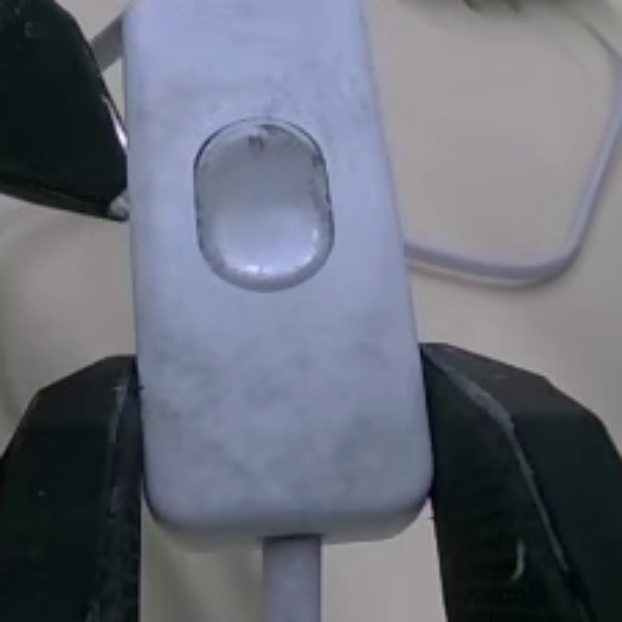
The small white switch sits 9.6cm from the camera.
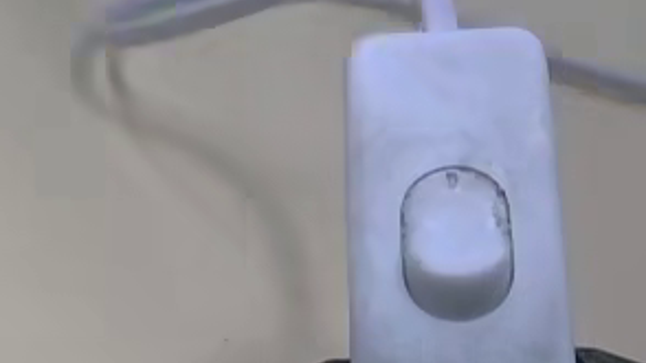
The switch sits 9.1cm from the camera.
